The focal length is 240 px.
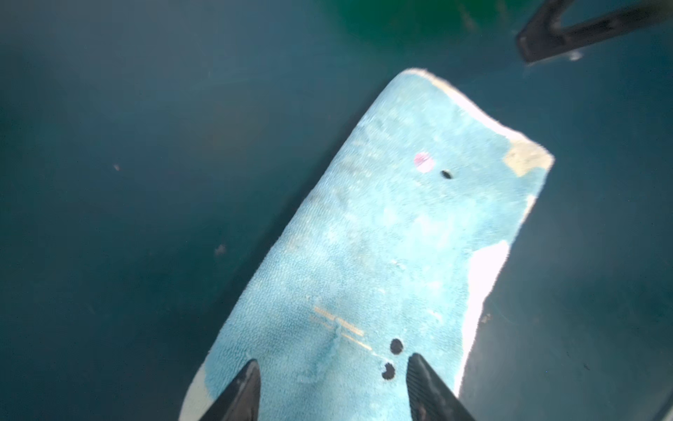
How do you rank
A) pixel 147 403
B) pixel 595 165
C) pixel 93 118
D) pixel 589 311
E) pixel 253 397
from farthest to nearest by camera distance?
pixel 595 165 > pixel 589 311 > pixel 93 118 > pixel 147 403 > pixel 253 397

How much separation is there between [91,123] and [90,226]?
6.7 centimetres

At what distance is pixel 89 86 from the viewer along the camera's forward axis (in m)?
0.16

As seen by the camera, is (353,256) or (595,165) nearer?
(353,256)

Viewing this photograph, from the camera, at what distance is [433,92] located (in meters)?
0.17

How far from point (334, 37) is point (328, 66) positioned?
0.096 ft

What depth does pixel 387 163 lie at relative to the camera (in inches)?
6.01

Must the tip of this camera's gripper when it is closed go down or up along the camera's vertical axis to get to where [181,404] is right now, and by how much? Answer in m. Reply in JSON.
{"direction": "down", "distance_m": 0.041}

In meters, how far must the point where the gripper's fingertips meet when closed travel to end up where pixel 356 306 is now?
0.05

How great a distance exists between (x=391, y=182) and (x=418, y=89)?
0.07 meters

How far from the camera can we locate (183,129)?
16.4 centimetres

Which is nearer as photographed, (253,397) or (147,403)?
(253,397)

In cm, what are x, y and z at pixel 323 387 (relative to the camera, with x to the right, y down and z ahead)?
(-0.5, 8.2, 13.0)

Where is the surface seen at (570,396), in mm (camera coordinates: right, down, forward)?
(167, 110, 164)

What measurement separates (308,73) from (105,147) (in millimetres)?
150

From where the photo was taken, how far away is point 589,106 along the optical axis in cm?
22.3

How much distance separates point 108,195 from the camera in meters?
0.15

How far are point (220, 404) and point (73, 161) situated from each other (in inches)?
7.01

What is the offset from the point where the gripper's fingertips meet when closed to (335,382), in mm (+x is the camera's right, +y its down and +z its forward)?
(2, 30, 37)

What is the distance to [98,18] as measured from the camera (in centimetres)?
17.3

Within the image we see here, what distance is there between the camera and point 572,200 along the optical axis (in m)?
0.20

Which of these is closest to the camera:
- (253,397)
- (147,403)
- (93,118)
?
(253,397)

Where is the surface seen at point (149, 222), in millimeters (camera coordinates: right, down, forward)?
(-116, -3, 149)

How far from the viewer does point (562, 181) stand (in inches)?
7.87

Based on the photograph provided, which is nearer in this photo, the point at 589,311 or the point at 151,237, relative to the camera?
the point at 151,237

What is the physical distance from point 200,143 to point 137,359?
0.13 metres

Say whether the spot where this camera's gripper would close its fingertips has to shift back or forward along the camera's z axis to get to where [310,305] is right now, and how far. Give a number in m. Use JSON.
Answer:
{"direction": "forward", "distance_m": 0.040}
